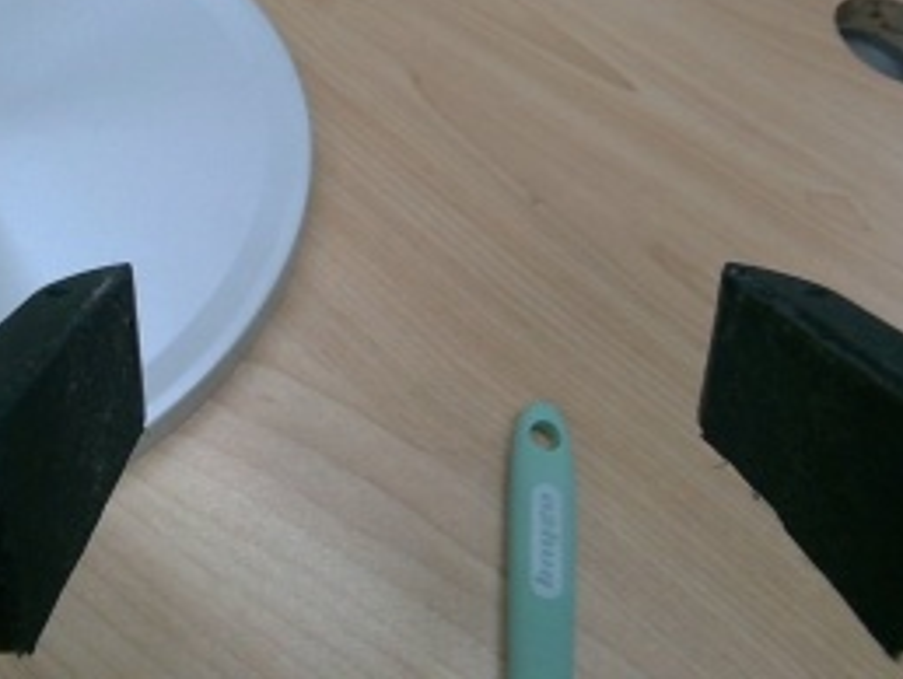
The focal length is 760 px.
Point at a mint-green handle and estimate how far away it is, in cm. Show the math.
Location: (544, 481)
Opposite edges: (509, 540), (575, 540)
Size in pixels = 575 - 509 = 66 px
Actual size ≈ 1.5 cm
Depth = focal length * actual size / size in pixels = 760 * 1.5 / 66 = 17.3 cm
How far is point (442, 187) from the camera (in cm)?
22.0
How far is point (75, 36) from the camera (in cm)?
21.9
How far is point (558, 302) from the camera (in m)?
0.204
